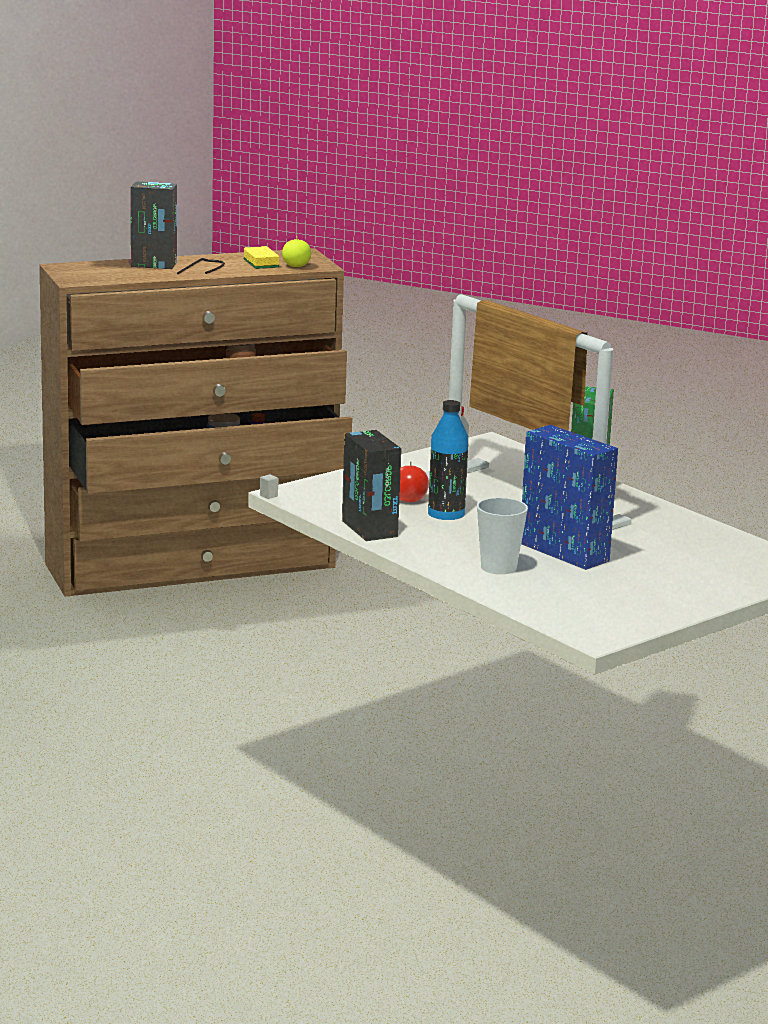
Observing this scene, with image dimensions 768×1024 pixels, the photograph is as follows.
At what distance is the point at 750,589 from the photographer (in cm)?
367.2

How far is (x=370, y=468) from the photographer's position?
12.350ft

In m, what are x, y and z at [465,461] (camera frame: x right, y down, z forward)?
(0.140, -0.087, 3.896)

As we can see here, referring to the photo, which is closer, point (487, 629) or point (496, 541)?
point (496, 541)

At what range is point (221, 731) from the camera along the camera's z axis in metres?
4.543

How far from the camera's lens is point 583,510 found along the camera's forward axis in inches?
145.57

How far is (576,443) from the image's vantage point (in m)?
3.705

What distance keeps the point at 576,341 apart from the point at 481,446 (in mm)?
528

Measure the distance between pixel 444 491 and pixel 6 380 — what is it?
9.889ft

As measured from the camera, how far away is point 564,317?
24.536ft

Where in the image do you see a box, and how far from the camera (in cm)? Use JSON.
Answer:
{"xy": [569, 496], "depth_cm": 371.3}

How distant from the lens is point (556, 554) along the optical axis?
12.353 feet

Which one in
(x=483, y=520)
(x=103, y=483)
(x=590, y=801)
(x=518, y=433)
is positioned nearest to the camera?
(x=483, y=520)

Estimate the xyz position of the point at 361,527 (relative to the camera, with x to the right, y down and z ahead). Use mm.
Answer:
(-38, 26, 3819)

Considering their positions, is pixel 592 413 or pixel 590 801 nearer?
pixel 592 413

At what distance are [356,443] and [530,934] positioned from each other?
2.920 ft

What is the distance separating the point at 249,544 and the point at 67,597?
0.439 meters

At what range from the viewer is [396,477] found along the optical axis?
3792mm
